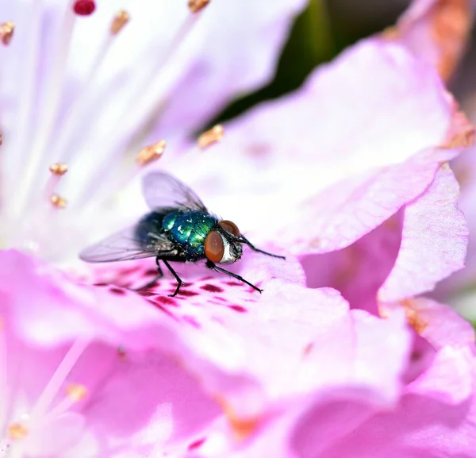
> Is the camera closer to the curled petal at pixel (429, 240) than to the stamen at pixel (132, 117)?
Yes.
> Distance from the curled petal at pixel (429, 240) to the fly at pixel (174, 233)?
0.018m
> The fly is how far from the camera?
Estimated at 0.096m.
> I want to know how far pixel (13, 240) is from the camera.
I'd say 0.106m.
> I'd like the distance from the camera to pixel (276, 167).
Estimated at 0.115m.
> I want to know how far pixel (107, 100) is from the camera.
About 0.118m.
> How far do you reckon pixel (107, 100) is from the stamen at pixel (132, 117)?
It comes to 0.004m.
